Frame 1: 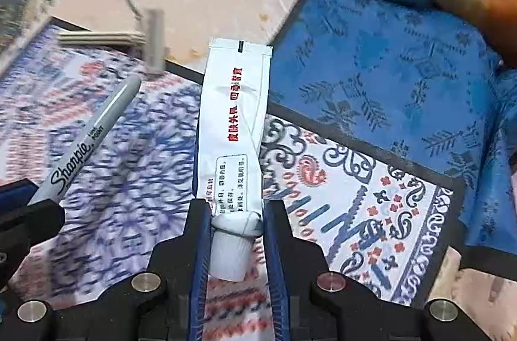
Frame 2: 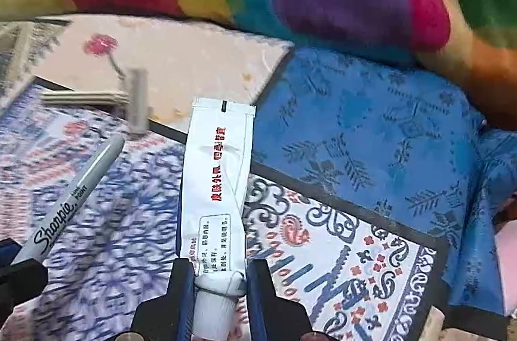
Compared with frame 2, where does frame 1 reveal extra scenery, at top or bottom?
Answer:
bottom
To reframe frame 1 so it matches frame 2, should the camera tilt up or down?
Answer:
up
